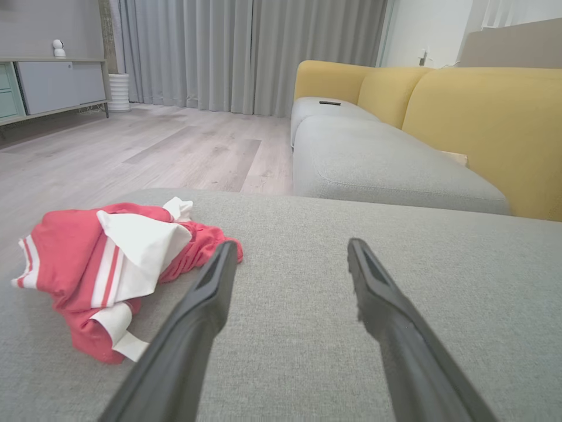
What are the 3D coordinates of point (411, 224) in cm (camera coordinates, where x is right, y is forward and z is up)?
(20.3, 43.7, -2.0)

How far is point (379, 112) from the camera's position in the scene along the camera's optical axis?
2076 millimetres

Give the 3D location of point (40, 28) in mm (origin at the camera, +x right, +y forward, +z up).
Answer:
(-1989, 2372, 1513)

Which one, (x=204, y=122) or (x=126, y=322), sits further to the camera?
(x=204, y=122)

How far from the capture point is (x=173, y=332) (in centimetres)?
6.8

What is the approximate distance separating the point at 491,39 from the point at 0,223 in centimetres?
236.1

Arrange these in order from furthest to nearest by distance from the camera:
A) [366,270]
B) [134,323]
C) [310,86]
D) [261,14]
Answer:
[261,14], [310,86], [134,323], [366,270]

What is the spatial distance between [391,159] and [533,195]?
385mm

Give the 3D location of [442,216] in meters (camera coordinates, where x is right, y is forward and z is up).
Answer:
(0.280, 0.482, -0.009)

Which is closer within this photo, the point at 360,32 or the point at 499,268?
the point at 499,268

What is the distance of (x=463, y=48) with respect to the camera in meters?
1.683

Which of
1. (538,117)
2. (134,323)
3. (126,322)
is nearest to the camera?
(126,322)

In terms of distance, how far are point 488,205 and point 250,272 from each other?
734 millimetres

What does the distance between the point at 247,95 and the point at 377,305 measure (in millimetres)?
4010

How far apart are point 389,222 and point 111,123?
9.487 feet

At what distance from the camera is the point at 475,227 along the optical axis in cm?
44.5

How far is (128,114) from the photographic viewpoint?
3.064 m

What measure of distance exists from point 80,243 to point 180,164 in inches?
64.81

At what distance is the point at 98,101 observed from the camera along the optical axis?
8.719ft

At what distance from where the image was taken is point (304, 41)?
137.89 inches

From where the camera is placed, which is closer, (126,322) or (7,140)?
(126,322)

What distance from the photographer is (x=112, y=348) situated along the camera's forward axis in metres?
0.199

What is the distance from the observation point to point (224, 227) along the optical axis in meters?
0.388
